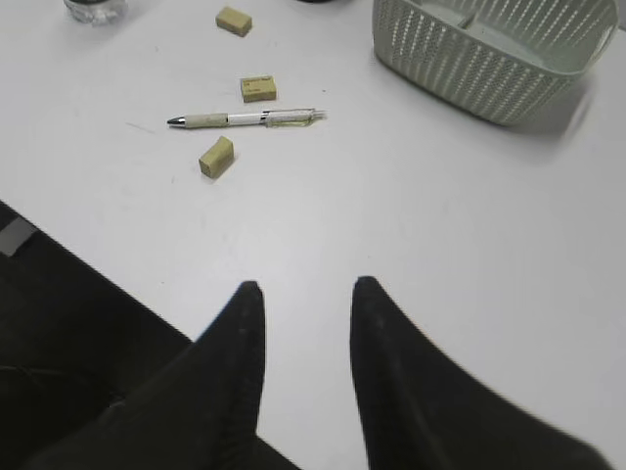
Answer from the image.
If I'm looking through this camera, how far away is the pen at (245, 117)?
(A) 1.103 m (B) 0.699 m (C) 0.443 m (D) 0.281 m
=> (C)
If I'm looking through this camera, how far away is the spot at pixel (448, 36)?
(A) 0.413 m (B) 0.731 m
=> (A)
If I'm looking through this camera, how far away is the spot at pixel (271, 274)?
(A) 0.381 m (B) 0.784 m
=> (A)
